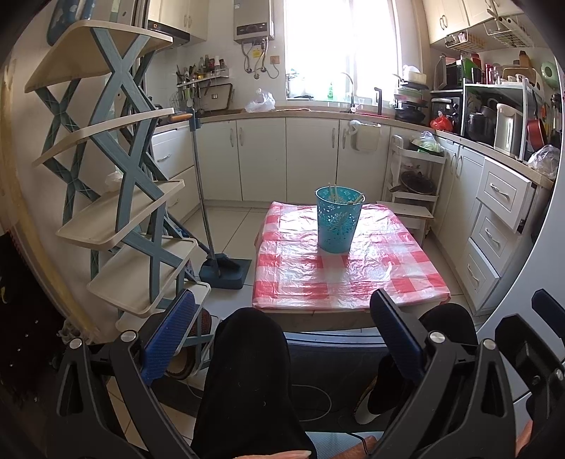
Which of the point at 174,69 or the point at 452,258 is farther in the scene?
the point at 174,69

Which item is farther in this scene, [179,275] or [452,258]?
[452,258]

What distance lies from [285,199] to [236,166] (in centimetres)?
47.7

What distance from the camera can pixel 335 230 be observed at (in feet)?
1.730

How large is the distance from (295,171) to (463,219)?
124.0cm

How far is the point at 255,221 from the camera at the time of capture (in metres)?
1.692

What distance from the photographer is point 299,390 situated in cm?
60.5

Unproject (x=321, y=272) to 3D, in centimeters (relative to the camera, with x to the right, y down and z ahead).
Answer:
(10.0, 10.4, 52.4)

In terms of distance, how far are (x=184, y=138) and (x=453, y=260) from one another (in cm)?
209.8

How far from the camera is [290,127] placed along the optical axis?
144.6 cm

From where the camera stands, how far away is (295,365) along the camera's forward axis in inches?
27.16

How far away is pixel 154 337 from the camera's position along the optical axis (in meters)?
0.065

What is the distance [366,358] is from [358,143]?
127.2cm

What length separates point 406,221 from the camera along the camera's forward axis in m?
1.250

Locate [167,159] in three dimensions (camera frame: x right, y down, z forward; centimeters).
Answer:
(-79.6, -49.1, 132.5)

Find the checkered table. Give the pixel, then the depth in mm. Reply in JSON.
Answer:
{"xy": [352, 279], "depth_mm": 499}

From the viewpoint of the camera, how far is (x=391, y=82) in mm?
1528

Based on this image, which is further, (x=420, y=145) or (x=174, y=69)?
(x=174, y=69)

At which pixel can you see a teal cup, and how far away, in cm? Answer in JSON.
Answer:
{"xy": [338, 220], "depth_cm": 51.4}
